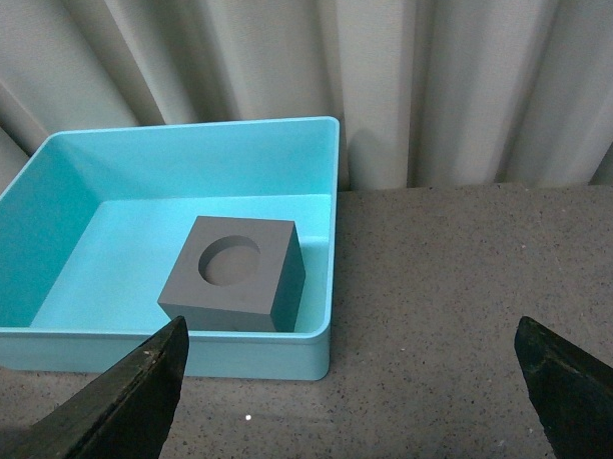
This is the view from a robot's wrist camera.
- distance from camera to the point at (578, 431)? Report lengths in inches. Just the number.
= 3.1
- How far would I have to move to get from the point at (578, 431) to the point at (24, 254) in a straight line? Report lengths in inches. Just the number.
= 18.2
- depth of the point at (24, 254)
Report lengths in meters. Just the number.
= 0.396
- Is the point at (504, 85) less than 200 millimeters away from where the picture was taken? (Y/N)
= N
